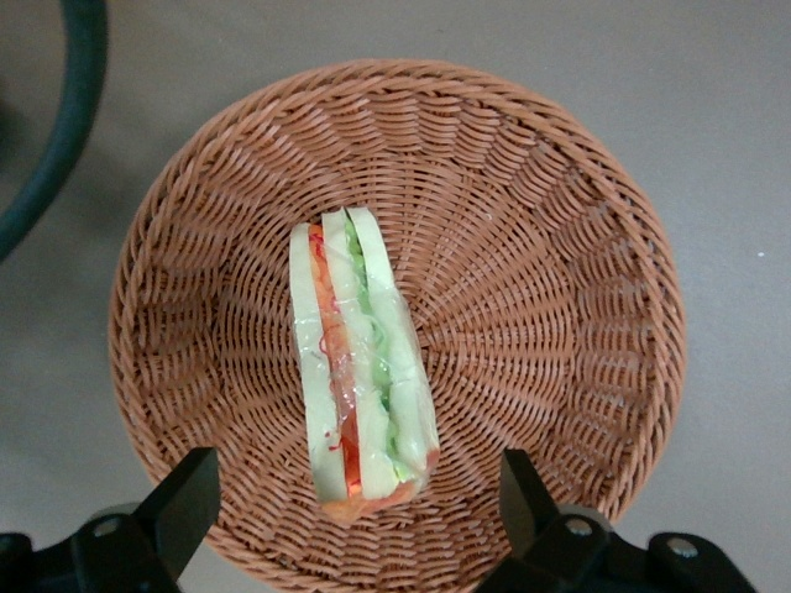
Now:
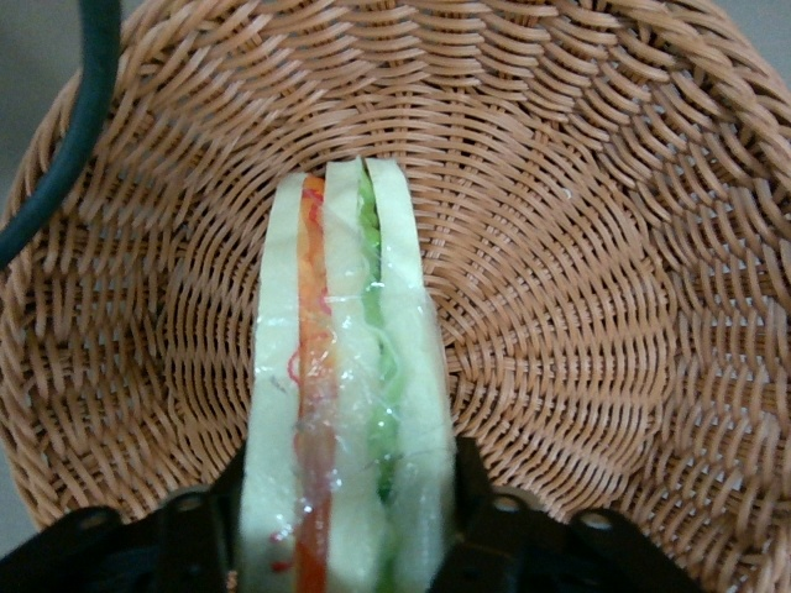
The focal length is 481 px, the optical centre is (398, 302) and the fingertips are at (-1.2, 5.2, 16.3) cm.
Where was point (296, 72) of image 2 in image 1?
[297, 154]
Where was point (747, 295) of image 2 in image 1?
[610, 275]
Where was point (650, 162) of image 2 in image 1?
[539, 192]
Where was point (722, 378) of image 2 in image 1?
[606, 332]
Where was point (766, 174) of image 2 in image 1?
[601, 198]
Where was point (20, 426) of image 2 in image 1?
[136, 408]
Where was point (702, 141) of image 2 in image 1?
[564, 179]
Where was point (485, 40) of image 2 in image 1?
[419, 124]
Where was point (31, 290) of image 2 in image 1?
[136, 317]
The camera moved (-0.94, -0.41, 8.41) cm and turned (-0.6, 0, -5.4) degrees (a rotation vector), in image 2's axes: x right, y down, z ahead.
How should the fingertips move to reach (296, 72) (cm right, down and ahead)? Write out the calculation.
Match in image 1: (297, 154)
Lens distortion: small
Corrected for the turn = (297, 154) rotated by (0.6, 0, 5.4) degrees = (311, 140)
Shift in y = 140 - 72 = 68 px
Pixels from centre = 140 - 302 = -162 px
Depth = (focal length * move down - pixels from centre * move ahead) / shift = (481 * (-0.41) - (-162) * 8.41) / 68 = (-197.21 - (-1362.42)) / 68 = 1165.21 / 68 = 17.1 cm
Right of the camera = (x - centre x) * depth / focal length = (296 - 398) * 17.1 / 481 = -3.6 cm
Down from the camera = (y - centre y) * depth / focal length = (72 - 302) * 17.1 / 481 = -8.2 cm
Offset = (right, down, depth) - fingertips = (-3.6, -8.2, 17.1) - (-1.2, 5.2, 16.3) = (-2.4, -13.4, 0.8) cm
If I closed now, would that point be between the fingertips? no
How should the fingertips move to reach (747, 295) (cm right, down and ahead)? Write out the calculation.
Match in image 1: (610, 275)
Lens distortion: small
Corrected for the turn = (610, 275) rotated by (0.6, 0, 5.4) degrees = (612, 290)
Shift in x = 612 - 747 = -135 px
Pixels from centre = 612 - 398 = 214 px
Depth = (focal length * move right - pixels from centre * move ahead) / shift = (481 * (-0.94) - 214 * 8.41) / (-135) = (-452.14 - 1799.74) / (-135) = -2251.88 / (-135) = 16.7 cm
Right of the camera = (x - centre x) * depth / focal length = (747 - 398) * 16.7 / 481 = 12.1 cm
Down from the camera = (y - centre y) * depth / focal length = (295 - 302) * 16.7 / 481 = -0.2 cm
Offset = (right, down, depth) - fingertips = (12.1, -0.2, 16.7) - (-1.2, 5.2, 16.3) = (13.3, -5.4, 0.4) cm
If I closed now, would that point be between the fingertips? no
